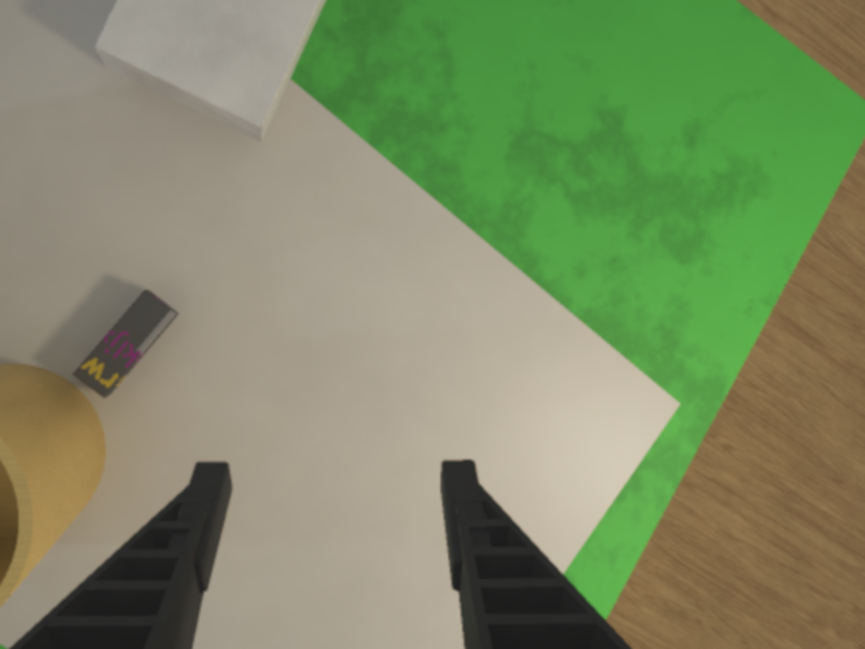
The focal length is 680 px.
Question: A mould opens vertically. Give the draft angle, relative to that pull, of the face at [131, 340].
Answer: 90 deg

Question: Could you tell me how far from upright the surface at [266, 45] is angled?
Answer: 90 deg

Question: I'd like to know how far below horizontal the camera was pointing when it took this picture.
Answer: 75 deg

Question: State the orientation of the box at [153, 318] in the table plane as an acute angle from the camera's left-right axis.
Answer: 51 deg

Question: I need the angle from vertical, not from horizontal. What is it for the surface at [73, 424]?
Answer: 0 deg

